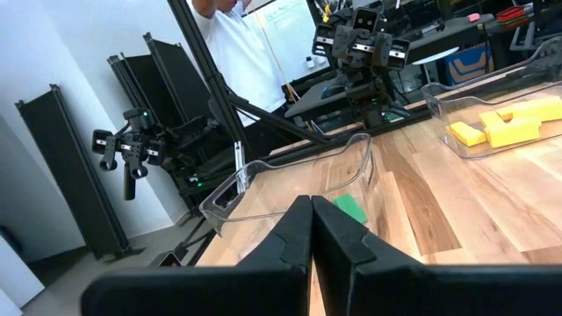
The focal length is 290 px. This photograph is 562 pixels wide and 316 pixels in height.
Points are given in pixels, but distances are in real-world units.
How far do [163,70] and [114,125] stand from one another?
681 millimetres

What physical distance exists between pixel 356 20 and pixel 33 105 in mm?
3111

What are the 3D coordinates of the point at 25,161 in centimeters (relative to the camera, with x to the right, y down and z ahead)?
(-268.5, 2.8, 288.9)

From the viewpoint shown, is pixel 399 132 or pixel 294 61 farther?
pixel 294 61

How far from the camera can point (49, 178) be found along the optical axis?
2.93m

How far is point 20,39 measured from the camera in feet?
7.86

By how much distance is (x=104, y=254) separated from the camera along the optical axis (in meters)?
2.95

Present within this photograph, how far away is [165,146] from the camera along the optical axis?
83.0cm

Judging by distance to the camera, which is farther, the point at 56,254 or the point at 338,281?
the point at 56,254

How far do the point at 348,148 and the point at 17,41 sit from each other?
3.12 metres

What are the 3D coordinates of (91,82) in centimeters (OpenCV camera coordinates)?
(-172.0, -67.9, 248.5)

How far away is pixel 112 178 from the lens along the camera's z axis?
2944 millimetres

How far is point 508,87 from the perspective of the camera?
66.1 centimetres

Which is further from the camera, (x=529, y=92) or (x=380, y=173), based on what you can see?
(x=529, y=92)

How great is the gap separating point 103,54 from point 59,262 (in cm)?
249.3

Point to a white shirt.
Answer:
(234, 44)

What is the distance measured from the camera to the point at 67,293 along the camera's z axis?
98.71 inches

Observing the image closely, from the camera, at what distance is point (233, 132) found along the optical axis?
807mm
